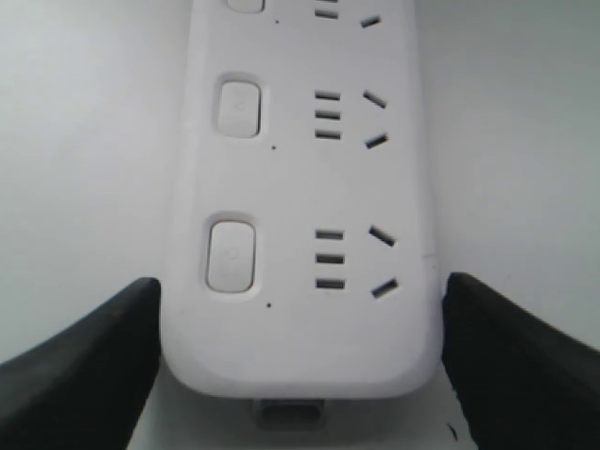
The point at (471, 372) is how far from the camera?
10.7 cm
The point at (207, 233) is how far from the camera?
11.7 cm
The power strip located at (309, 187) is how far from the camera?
12.5 cm
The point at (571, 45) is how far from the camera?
19.4 cm
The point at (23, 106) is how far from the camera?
14.6 cm
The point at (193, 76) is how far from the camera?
13.1 cm
